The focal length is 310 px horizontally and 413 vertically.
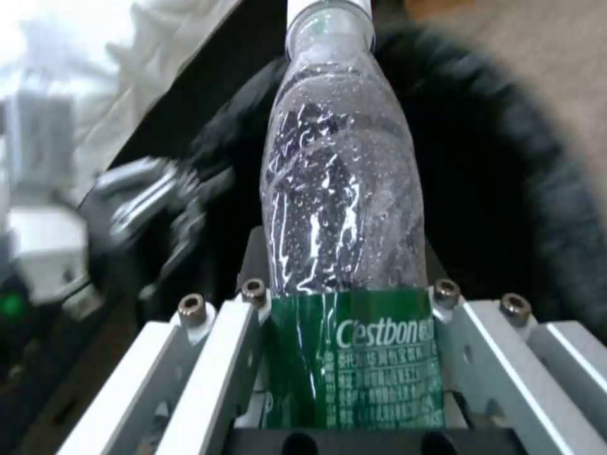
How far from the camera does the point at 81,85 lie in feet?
1.417

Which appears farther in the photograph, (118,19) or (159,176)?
(118,19)

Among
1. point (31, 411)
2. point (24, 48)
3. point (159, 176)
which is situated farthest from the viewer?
point (31, 411)

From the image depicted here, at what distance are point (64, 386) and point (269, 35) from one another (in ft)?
2.218

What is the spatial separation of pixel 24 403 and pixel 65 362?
6.7 cm

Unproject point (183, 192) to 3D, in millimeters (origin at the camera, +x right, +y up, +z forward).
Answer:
(-93, 22, 236)

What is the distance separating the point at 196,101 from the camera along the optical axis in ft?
2.002

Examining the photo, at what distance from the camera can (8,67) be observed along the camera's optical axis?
0.388 m

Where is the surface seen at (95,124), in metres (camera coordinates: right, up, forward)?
(-0.308, 0.117, 0.452)

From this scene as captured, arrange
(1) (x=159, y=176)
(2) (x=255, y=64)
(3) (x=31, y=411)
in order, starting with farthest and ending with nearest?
(2) (x=255, y=64) > (3) (x=31, y=411) > (1) (x=159, y=176)

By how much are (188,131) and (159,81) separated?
0.358 feet

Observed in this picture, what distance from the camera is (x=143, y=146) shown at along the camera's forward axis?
54.7 cm

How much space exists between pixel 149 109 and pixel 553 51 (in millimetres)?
744

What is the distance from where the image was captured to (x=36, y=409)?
1.732ft

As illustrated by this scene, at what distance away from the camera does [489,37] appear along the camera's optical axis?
2.311ft

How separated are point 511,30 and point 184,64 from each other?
2.299 ft

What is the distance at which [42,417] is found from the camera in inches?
21.04

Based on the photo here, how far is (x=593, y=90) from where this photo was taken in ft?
1.617

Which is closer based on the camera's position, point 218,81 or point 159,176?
point 159,176

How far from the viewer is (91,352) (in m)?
0.565

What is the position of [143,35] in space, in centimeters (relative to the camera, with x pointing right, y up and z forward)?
(-25.0, 22.8, 47.6)

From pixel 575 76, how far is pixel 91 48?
0.773 m

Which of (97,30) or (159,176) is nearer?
(159,176)
